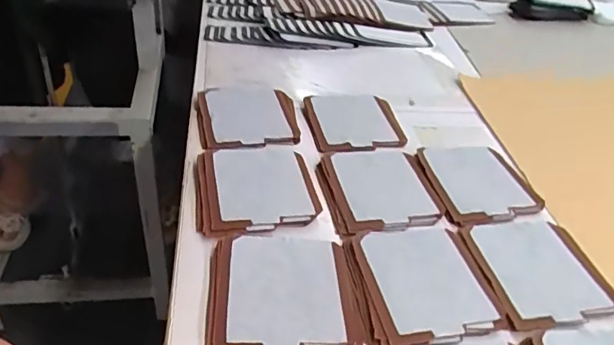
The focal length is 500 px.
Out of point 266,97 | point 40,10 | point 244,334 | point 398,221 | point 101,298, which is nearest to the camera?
point 244,334

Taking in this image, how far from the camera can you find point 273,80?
769mm

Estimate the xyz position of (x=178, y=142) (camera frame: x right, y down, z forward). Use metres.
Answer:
(-0.319, -0.074, 1.227)

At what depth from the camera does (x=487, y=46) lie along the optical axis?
1119mm

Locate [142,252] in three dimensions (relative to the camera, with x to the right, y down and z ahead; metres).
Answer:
(-0.373, 0.182, 1.124)

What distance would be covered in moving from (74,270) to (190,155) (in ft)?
2.309

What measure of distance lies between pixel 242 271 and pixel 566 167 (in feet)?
3.555

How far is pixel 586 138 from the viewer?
1.227 metres

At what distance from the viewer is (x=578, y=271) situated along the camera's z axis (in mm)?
530

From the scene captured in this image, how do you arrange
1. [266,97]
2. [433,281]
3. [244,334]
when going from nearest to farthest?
[244,334] → [433,281] → [266,97]

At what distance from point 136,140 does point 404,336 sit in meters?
0.628

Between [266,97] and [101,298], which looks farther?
[101,298]

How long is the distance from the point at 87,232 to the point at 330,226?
2.665ft

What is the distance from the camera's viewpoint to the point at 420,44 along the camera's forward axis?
960 mm

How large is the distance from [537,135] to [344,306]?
940 millimetres

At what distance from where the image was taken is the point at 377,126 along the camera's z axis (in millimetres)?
739

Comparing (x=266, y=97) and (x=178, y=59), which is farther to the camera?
(x=178, y=59)

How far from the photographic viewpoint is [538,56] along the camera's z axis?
1.173m

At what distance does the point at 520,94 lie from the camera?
116.5cm

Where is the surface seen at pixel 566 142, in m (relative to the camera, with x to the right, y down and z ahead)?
(0.644, -0.074, 1.251)

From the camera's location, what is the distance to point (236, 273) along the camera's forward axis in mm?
486

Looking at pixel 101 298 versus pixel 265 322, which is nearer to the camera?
pixel 265 322

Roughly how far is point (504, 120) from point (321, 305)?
0.908m
